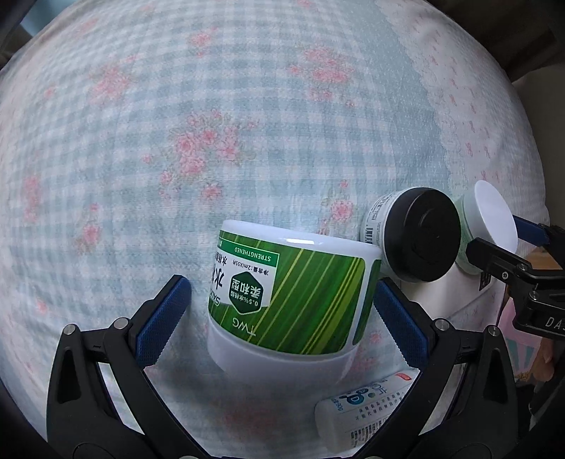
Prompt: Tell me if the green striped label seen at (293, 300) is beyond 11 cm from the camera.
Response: No

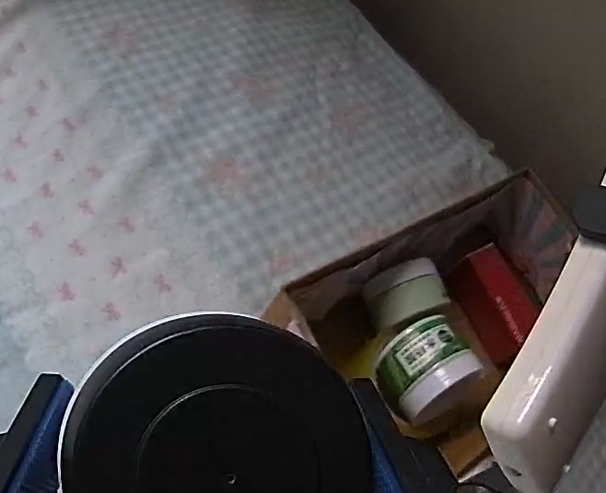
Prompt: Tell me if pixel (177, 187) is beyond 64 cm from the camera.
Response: No

